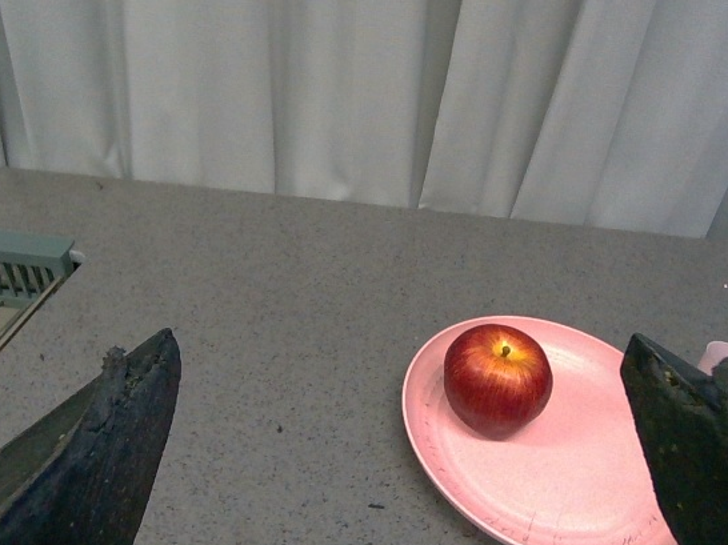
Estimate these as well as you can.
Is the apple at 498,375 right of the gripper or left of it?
Right, judging by the image.
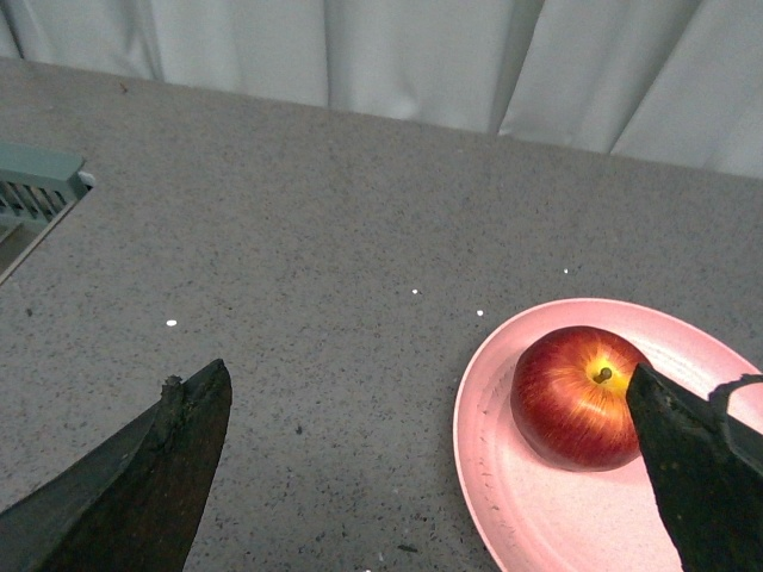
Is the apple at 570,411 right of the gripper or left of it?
Right, judging by the image.
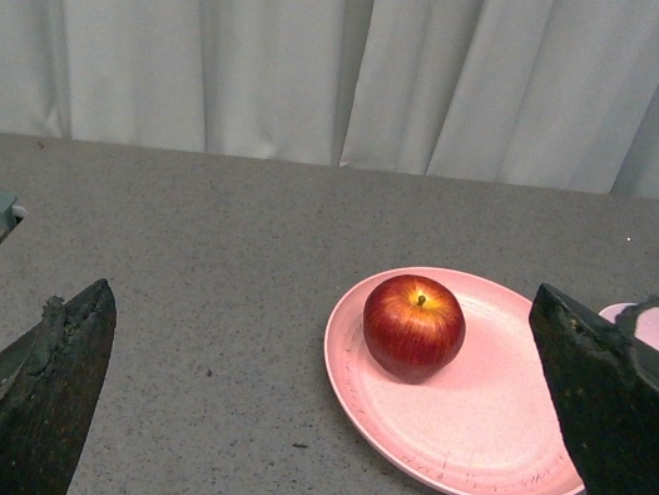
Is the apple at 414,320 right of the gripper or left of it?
Right, judging by the image.
